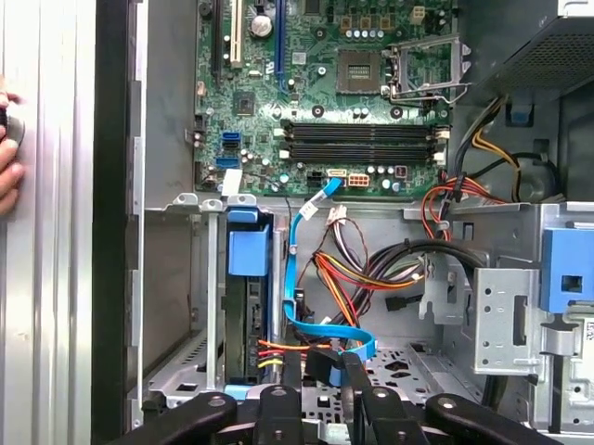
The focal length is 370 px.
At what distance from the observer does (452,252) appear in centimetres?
27.7

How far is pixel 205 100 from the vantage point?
0.354m

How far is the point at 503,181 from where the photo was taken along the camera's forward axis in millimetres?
352

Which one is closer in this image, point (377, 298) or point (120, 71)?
point (120, 71)

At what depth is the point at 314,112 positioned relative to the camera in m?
0.349

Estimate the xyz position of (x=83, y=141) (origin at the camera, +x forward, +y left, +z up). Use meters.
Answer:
(0.381, 0.223, 0.090)

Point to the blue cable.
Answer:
(290, 275)

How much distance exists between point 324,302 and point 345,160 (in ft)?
0.459

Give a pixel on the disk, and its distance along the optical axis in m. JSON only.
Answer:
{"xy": [248, 307], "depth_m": 0.220}

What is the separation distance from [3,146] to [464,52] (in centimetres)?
44.3

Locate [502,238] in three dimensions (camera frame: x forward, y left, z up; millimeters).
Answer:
(244, -137, -8)

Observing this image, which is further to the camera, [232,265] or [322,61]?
[322,61]

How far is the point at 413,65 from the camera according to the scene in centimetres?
34.3

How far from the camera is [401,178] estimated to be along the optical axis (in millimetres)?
345

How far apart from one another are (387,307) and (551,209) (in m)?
0.192

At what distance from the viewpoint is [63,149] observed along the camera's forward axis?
0.382m

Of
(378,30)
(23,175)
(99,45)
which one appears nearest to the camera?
(99,45)

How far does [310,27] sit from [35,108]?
29.7 cm

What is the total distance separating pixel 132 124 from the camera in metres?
0.206
